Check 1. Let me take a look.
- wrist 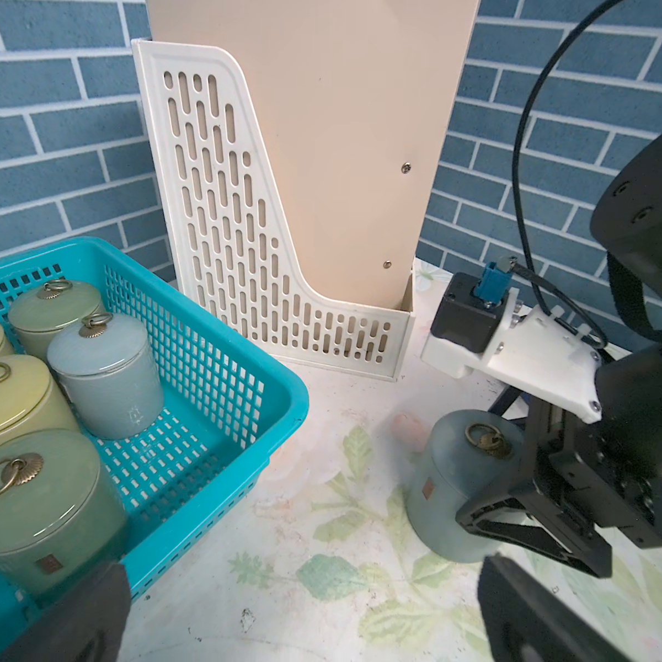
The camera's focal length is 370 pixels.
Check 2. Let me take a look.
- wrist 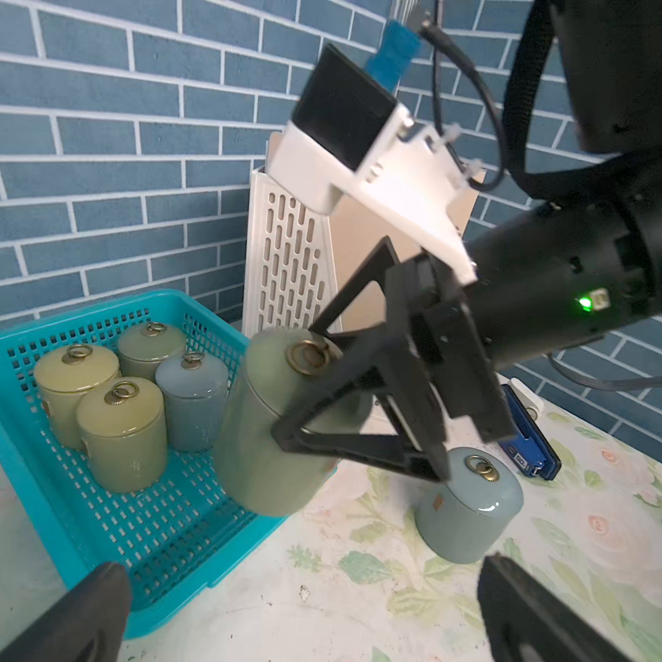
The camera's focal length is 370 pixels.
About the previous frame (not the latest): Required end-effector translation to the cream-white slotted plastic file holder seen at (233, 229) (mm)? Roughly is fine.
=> Using the gripper's own axes, the move from the fingertips to the cream-white slotted plastic file holder seen at (233, 229) is 68 mm left, 26 mm up and 303 mm forward.
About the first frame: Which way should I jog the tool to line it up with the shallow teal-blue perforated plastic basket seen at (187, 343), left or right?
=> Compared with the jaws, the shallow teal-blue perforated plastic basket seen at (187, 343) is off to the left.
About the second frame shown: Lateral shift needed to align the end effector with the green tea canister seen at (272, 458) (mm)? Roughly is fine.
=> The side-to-side move that centers the gripper on the green tea canister seen at (272, 458) is 16 mm left.
